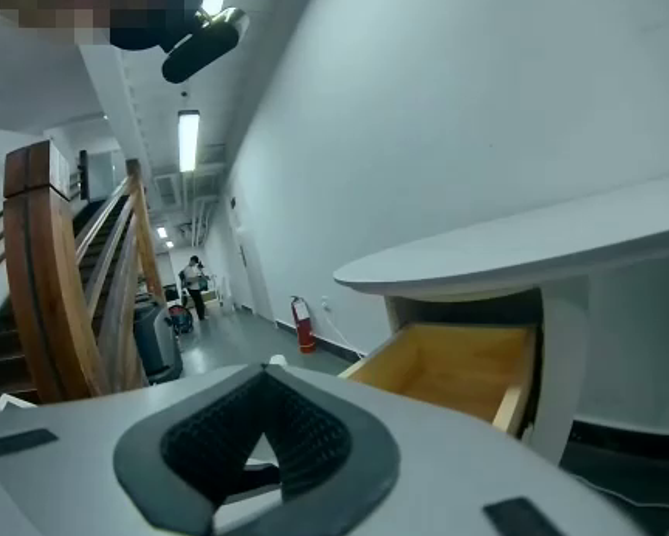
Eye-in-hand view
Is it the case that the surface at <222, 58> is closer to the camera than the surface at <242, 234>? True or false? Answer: True
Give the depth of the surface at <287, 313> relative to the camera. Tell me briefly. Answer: Close to 2.47 metres.
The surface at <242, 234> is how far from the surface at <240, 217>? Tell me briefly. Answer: Just about 0.24 metres.
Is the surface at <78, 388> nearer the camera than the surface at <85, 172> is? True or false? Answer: True
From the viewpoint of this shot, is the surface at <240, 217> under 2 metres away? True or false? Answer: False
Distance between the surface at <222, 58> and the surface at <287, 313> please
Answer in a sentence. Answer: I'd say 2.56 metres.
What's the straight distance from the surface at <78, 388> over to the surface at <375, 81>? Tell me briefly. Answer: About 1.48 metres, straight-line.
